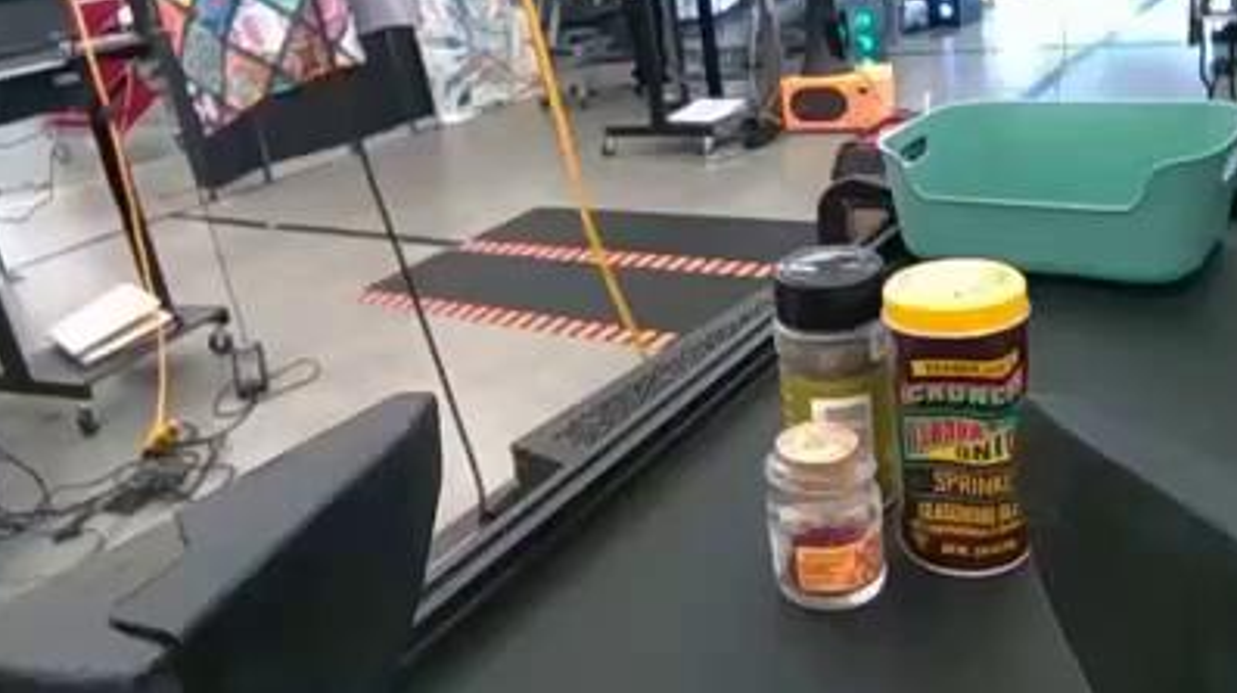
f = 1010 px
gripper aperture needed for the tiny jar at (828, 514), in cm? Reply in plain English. The tiny jar at (828, 514) has a width of 4.0 cm.
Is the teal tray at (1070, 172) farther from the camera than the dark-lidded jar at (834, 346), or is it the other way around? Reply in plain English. In terms of distance to the camera, between the teal tray at (1070, 172) and the dark-lidded jar at (834, 346) the larger belongs to the teal tray.
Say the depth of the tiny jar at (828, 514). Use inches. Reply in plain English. In this image, the depth of the tiny jar at (828, 514) is roughly 13.8 in.
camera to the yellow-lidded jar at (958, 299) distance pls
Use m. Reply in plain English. From where the picture was taken, the yellow-lidded jar at (958, 299) is about 0.343 m away.
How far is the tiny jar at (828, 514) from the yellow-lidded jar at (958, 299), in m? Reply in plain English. distance from the tiny jar at (828, 514) to the yellow-lidded jar at (958, 299) is roughly 0.087 m
